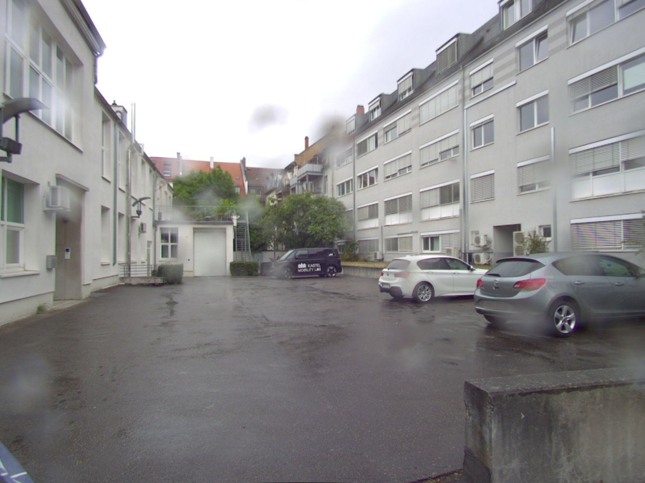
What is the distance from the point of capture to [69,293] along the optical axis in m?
12.4

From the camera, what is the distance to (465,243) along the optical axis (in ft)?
80.9

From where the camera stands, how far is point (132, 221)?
23.0 m

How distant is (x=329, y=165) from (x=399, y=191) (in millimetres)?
14694

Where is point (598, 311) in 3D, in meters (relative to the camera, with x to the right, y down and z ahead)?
(4.98, 1.23, 7.51)

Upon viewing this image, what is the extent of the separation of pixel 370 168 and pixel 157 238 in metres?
19.0

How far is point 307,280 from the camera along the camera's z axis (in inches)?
961

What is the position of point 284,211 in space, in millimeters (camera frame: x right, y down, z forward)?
(-3556, -2728, 37347)

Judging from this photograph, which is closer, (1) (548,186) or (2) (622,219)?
(2) (622,219)

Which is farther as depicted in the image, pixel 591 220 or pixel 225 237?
pixel 225 237

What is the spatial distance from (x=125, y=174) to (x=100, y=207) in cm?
465

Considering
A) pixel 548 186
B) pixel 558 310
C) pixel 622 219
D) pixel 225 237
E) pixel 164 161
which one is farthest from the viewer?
pixel 164 161

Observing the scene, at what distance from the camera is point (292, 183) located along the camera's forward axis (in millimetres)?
55839

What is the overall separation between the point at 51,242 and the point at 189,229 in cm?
1953

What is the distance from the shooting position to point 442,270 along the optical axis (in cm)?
1255

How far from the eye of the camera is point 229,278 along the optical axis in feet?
93.0

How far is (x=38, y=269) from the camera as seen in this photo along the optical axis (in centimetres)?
952

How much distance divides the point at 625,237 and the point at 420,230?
13.7 metres

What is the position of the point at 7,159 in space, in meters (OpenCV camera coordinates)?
(-5.71, -1.44, 7.05)

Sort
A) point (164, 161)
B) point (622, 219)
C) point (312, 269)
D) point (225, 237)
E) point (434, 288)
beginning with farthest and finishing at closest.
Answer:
point (164, 161)
point (225, 237)
point (312, 269)
point (622, 219)
point (434, 288)

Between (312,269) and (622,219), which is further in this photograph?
(312,269)

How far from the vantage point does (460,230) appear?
82.7 feet

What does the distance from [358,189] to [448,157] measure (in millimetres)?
14430
